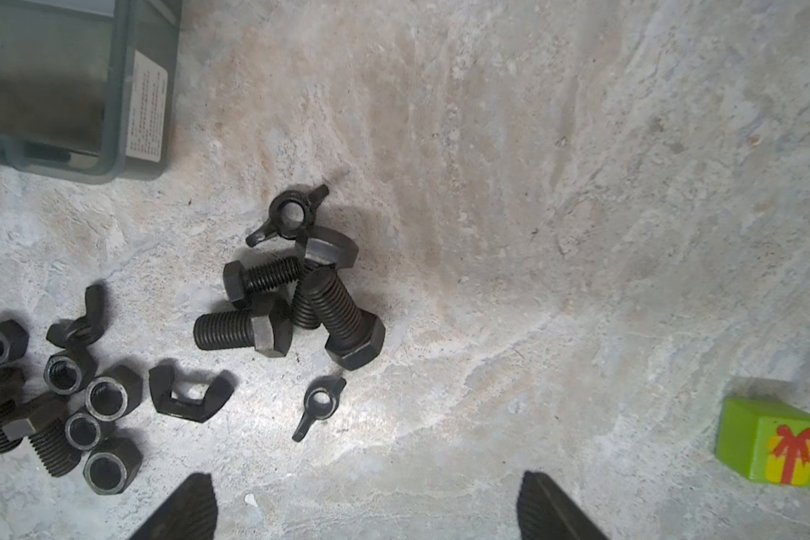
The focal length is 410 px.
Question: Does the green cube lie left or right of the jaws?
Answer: Right.

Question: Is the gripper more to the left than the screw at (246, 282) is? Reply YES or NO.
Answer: NO.

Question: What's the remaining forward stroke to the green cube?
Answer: Roughly 0.066 m.

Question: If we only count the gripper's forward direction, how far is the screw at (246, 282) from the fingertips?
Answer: Roughly 0.097 m.

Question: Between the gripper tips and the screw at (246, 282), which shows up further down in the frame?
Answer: The gripper tips.

